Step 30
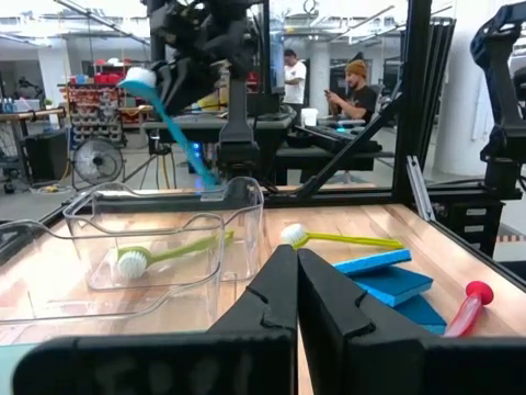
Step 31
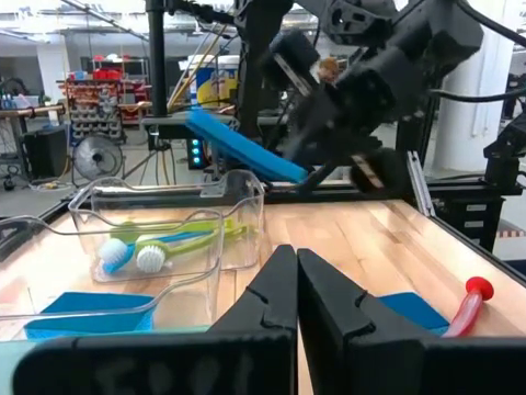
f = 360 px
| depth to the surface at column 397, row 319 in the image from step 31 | 6.4 centimetres. |
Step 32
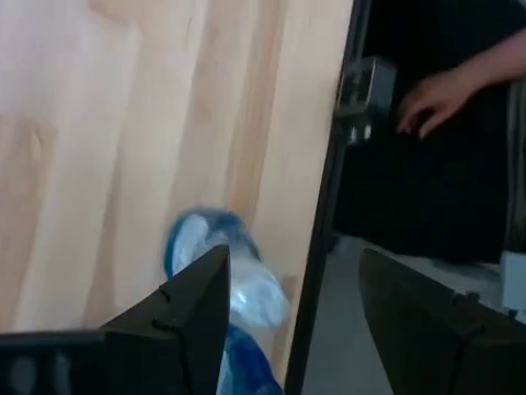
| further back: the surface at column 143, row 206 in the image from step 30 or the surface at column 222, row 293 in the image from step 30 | The surface at column 143, row 206 in the image from step 30. |
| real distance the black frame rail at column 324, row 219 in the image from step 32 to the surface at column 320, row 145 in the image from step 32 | 8.0 centimetres. |
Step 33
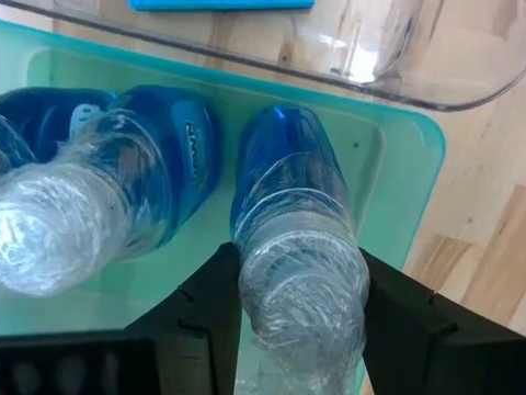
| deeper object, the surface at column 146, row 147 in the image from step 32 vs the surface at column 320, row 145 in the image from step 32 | The surface at column 320, row 145 in the image from step 32. |
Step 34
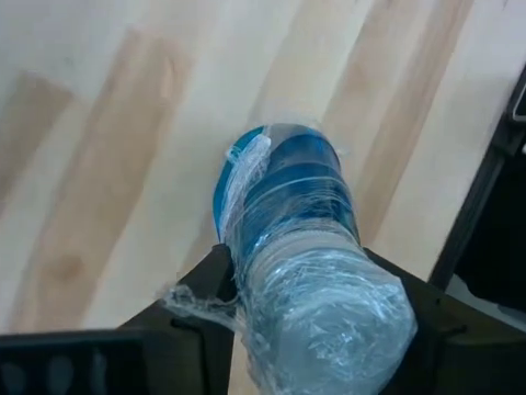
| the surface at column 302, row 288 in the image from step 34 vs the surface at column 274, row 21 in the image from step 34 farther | The surface at column 274, row 21 in the image from step 34. |
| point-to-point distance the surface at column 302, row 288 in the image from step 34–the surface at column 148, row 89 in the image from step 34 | 19.4 centimetres. |
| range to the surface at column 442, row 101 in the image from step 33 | 23.3 centimetres. |
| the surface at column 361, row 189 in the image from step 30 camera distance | 83.0 centimetres. |
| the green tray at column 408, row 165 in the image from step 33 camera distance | 24.4 centimetres. |
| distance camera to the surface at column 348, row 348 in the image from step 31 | 6.0 centimetres. |
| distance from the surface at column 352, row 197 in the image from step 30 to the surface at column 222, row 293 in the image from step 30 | 43.3 centimetres. |
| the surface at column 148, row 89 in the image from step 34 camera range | 22.5 centimetres. |
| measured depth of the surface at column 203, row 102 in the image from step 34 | 23.5 centimetres. |
